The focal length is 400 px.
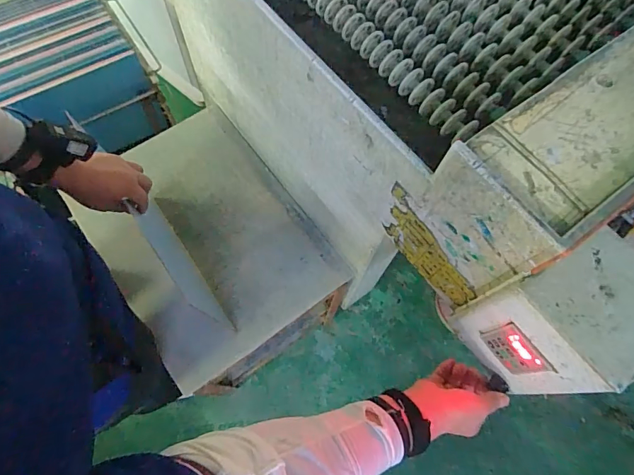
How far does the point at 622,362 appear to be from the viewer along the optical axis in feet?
1.253

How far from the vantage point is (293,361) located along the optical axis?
4.385ft

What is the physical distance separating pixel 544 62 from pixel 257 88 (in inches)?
17.92

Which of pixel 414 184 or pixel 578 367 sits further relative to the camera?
pixel 414 184

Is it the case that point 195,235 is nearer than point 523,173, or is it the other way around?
point 523,173

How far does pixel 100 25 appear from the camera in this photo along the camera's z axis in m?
1.040

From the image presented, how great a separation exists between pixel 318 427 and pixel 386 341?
101.8 cm

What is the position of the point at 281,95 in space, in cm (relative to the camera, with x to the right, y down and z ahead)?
(-6.0, -23.5, 66.3)

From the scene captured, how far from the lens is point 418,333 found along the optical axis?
4.500ft

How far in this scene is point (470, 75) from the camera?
0.522 m

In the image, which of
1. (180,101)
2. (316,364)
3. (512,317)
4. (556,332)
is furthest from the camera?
(180,101)

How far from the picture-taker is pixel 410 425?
44.0 cm

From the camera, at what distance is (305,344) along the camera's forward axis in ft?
4.483

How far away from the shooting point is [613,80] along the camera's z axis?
0.451 metres

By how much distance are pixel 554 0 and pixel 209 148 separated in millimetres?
771

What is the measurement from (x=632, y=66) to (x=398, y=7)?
28.8 cm

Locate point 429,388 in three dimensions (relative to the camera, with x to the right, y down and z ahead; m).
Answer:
(0.137, 0.186, 0.499)

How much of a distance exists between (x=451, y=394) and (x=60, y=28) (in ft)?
4.091

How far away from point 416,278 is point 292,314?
0.684 metres

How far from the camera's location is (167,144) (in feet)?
3.354

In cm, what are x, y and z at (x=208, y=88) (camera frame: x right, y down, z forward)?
(-28.9, -39.6, 105.3)

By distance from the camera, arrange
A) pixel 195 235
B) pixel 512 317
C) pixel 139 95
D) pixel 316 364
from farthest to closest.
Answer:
1. pixel 316 364
2. pixel 139 95
3. pixel 195 235
4. pixel 512 317

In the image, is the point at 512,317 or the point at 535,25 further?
the point at 535,25
